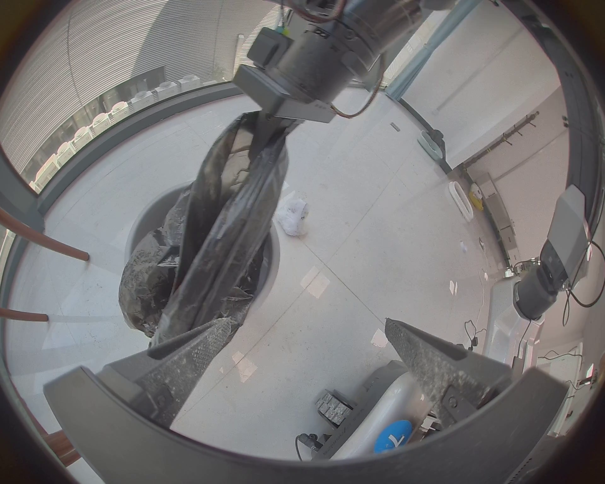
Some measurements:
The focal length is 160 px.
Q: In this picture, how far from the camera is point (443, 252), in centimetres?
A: About 85.6 centimetres
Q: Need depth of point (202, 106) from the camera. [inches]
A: About 22.5 inches
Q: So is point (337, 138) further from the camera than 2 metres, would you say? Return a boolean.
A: False
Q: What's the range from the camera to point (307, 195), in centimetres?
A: About 60.4 centimetres
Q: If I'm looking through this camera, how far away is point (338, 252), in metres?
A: About 0.572 metres
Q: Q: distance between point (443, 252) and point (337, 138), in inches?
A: About 38.1 inches
